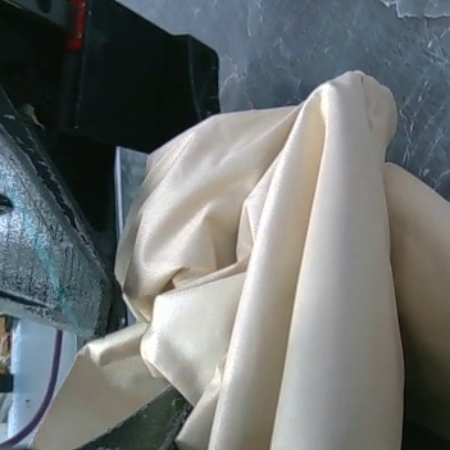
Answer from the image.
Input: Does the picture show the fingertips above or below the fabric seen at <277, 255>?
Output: Below.
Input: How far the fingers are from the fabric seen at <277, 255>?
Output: About 7.4 cm.
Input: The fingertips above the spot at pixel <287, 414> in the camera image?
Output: Yes.
